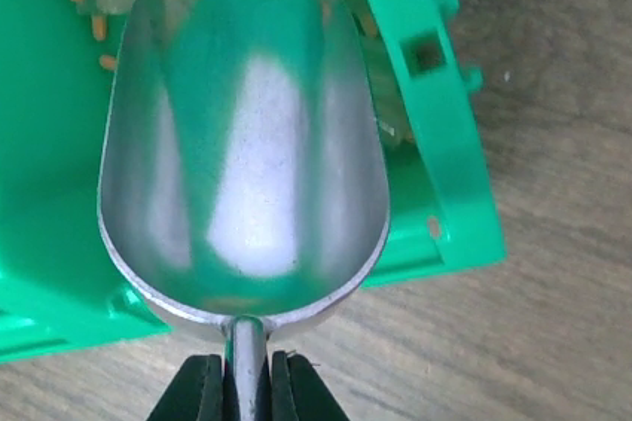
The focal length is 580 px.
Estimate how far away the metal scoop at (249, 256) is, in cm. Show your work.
Physical span ≈ 4.8 cm
Edge pixels: (112, 256), (378, 256)
Span in pixels = 378 − 112 = 266 px
Depth = focal length × physical span / span in pixels = 580 × 4.8 / 266 = 10.5 cm
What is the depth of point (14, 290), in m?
0.150
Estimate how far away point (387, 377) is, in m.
0.199
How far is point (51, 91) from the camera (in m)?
0.175
